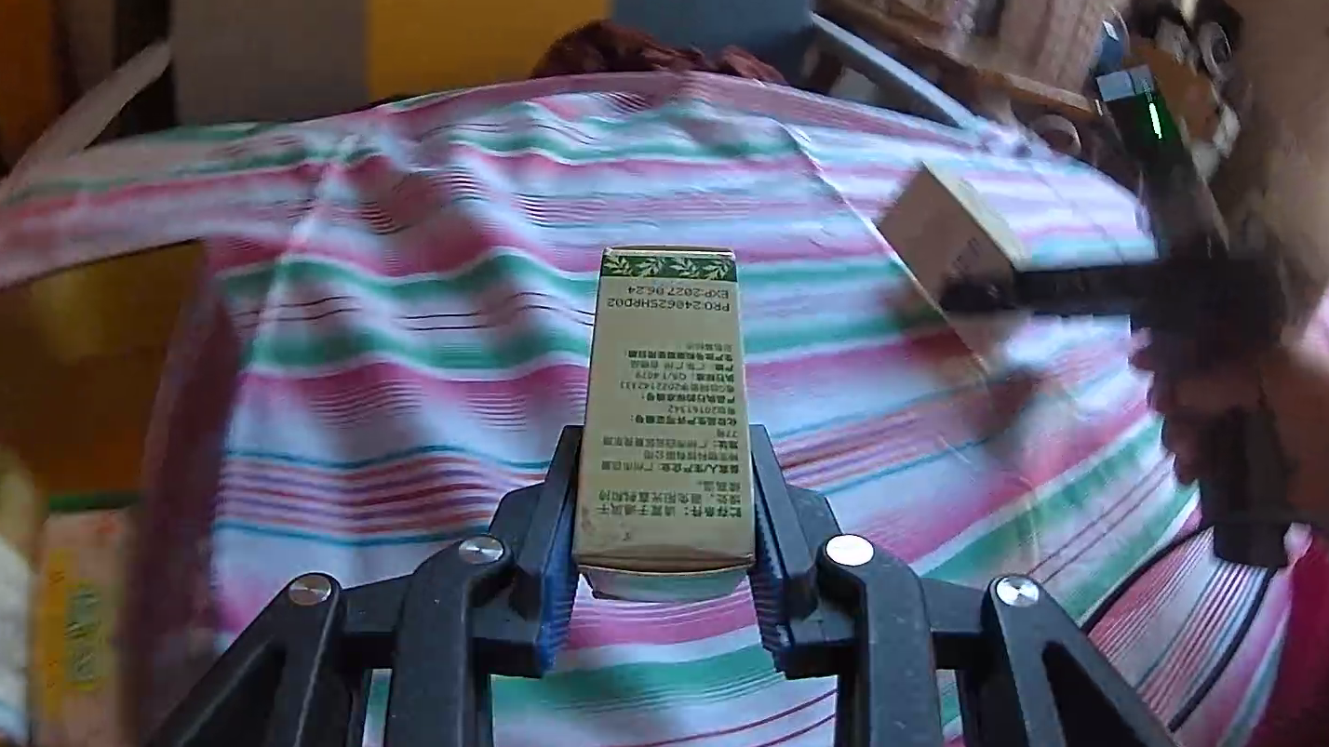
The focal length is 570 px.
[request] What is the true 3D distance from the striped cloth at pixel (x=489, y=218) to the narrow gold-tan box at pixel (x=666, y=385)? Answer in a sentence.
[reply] The distance is about 19.8 cm.
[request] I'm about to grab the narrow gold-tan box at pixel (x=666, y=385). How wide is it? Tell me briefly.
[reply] 2.9 cm, roughly.
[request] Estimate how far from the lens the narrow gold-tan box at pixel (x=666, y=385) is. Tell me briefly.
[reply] About 10.4 cm.
